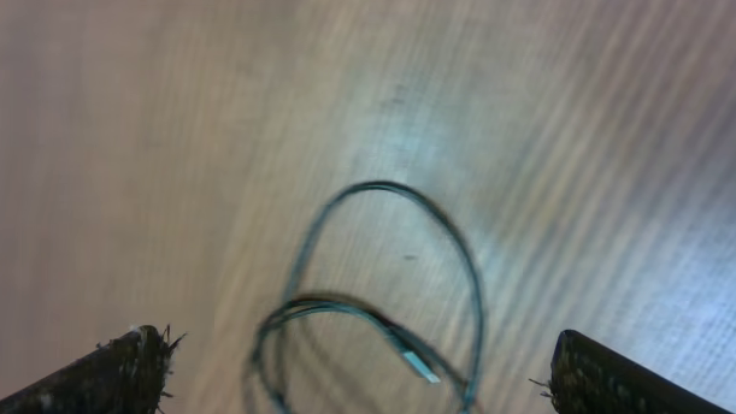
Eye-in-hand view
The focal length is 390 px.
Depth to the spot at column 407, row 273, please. 25.2 centimeters
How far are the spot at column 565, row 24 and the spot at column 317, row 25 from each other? 14.4 centimeters
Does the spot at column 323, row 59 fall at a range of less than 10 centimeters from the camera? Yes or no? no
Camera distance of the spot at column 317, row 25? 24.9 centimeters
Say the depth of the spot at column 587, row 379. 8.2 centimeters
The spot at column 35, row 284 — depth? 39.9 centimeters
